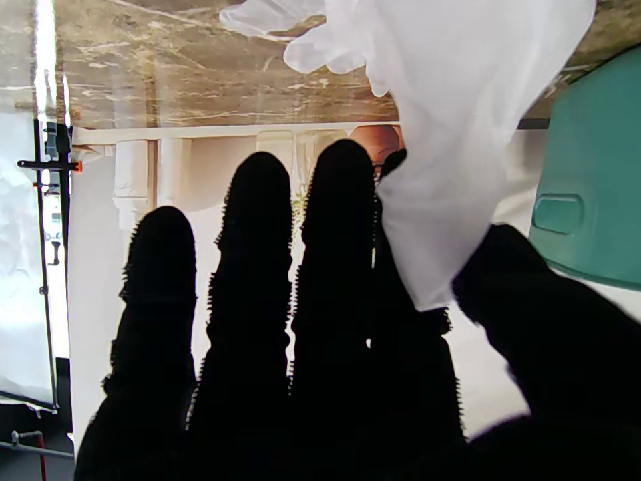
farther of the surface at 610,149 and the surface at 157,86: the surface at 157,86
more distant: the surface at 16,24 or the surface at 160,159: the surface at 160,159
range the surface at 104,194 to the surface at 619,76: 34 in
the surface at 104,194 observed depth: 31 in
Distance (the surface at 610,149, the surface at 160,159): 29 in
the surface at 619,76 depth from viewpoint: 9 in
